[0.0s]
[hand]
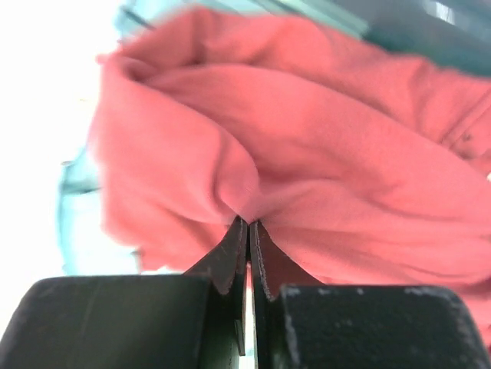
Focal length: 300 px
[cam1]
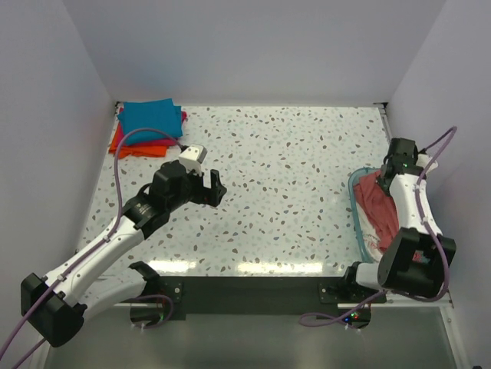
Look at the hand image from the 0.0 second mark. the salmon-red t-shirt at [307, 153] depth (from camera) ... 162 mm
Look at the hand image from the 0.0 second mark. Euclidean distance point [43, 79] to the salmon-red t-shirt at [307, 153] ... 224 mm
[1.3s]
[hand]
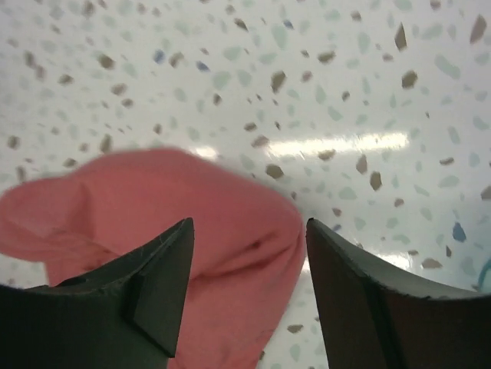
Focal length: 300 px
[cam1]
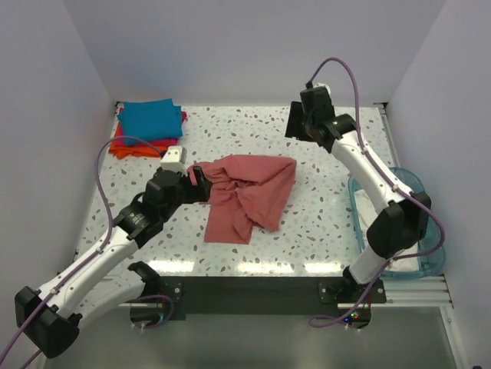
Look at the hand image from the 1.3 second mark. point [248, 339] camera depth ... 356 mm
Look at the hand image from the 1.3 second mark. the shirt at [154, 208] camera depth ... 350 mm
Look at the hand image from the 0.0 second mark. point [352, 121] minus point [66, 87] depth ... -83 mm
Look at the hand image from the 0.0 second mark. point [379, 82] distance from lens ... 166 mm
